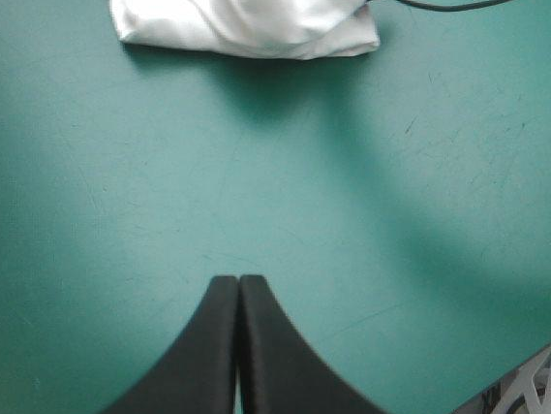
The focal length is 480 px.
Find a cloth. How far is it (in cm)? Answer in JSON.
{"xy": [248, 15], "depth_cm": 42.4}
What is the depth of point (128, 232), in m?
0.398
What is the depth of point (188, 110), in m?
0.444
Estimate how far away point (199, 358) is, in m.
0.079
